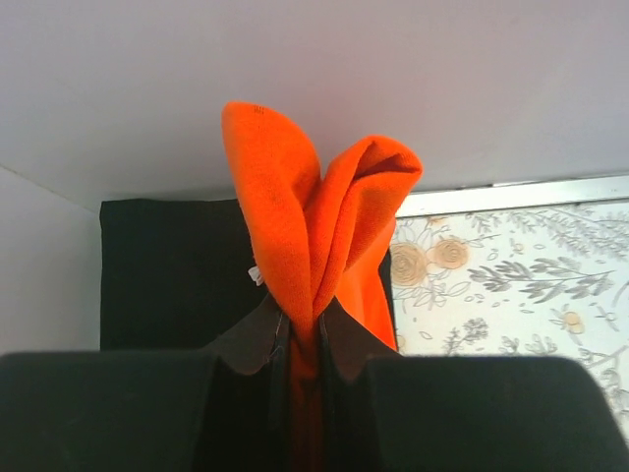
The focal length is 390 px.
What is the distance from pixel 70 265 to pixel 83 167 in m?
0.093

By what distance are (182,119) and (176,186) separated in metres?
0.098

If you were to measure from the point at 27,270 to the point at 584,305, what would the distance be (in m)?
0.430

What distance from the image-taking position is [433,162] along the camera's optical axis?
303mm

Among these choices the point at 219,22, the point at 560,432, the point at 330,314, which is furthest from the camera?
the point at 219,22

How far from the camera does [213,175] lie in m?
0.312

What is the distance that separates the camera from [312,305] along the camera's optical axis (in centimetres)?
9.9

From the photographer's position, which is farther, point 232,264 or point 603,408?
point 232,264

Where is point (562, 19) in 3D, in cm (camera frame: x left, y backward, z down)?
(-11.9, -17.7, -10.2)

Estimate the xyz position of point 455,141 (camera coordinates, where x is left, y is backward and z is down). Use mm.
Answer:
(-106, -274, -70)

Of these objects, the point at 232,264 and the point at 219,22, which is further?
the point at 232,264

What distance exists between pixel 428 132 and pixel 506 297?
0.504 feet

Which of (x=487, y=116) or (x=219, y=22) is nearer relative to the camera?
(x=219, y=22)

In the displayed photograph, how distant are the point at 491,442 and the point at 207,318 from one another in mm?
316

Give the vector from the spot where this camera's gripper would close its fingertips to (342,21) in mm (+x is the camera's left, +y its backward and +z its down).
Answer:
(-17, -22, -116)

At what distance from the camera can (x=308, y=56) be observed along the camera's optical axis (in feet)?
0.632

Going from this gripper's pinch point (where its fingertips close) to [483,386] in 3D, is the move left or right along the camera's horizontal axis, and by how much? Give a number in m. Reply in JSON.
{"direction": "right", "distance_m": 0.016}

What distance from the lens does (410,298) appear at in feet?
1.058

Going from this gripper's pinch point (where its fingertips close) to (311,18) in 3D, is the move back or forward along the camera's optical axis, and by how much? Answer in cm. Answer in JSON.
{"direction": "forward", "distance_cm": 2.0}

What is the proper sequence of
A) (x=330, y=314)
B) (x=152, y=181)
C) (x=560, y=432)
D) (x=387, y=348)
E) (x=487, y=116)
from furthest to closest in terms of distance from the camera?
1. (x=152, y=181)
2. (x=487, y=116)
3. (x=330, y=314)
4. (x=387, y=348)
5. (x=560, y=432)

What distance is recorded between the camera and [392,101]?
230 mm

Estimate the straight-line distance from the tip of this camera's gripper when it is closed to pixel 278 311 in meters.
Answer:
0.045

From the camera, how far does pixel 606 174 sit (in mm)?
335

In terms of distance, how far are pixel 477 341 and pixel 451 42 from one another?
0.224m

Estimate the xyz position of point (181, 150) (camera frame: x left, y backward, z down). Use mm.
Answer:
(89, -273, -63)

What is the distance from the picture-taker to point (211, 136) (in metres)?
0.259

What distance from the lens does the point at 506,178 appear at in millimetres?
338
